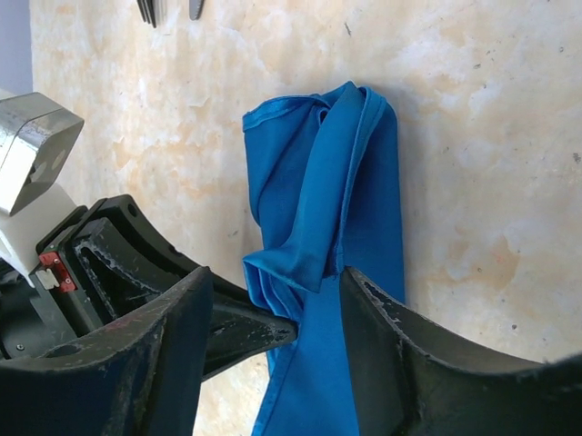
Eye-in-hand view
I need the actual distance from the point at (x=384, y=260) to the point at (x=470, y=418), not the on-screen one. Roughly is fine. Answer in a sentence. As the crow flies, the point at (x=384, y=260) to the point at (x=470, y=418) is 13 cm.
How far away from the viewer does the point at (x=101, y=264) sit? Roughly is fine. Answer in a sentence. In this image, the depth of the point at (x=101, y=264) is roughly 18 cm.
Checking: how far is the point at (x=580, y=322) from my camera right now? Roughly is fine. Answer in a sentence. Along the camera's viewing axis, the point at (x=580, y=322) is 13 cm out.
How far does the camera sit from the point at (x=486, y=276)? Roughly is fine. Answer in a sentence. Relative to the camera, the point at (x=486, y=276) sits at a depth of 16 cm.
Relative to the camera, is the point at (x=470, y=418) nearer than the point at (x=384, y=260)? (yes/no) yes
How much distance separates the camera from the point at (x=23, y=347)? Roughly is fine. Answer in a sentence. The photo places the point at (x=23, y=347) at a depth of 18 cm.
